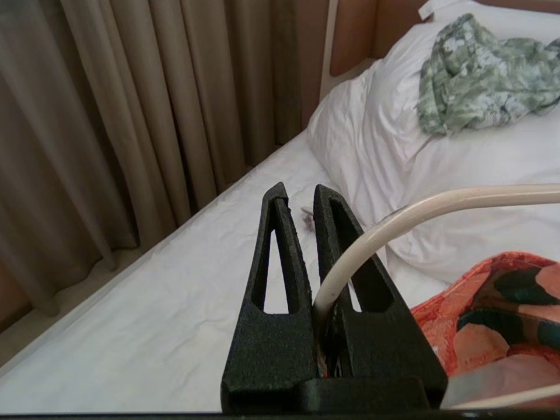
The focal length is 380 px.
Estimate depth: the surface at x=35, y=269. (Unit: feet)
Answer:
It's about 4.9 feet away.
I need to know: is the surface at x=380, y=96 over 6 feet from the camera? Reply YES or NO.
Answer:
NO
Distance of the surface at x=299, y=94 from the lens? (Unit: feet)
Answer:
Approximately 6.7 feet.
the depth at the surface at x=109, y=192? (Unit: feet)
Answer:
Roughly 5.3 feet from the viewpoint.
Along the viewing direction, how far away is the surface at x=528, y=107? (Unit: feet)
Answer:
About 2.7 feet.
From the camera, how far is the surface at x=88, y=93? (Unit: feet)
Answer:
Maybe 4.8 feet.
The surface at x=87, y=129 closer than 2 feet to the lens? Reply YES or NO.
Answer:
NO
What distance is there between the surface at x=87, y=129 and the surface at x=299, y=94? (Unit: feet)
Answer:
About 3.6 feet.
